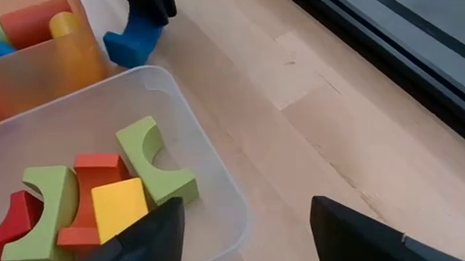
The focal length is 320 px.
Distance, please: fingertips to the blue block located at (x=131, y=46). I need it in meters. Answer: ~0.212m
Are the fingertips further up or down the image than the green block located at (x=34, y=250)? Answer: Up
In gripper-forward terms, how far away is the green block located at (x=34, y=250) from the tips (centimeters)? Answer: ~6.1cm
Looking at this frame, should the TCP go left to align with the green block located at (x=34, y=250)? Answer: Yes
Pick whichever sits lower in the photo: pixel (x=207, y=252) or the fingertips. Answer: Pixel (x=207, y=252)
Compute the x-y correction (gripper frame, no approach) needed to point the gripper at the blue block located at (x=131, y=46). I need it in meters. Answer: 0.085m left and 0.057m up
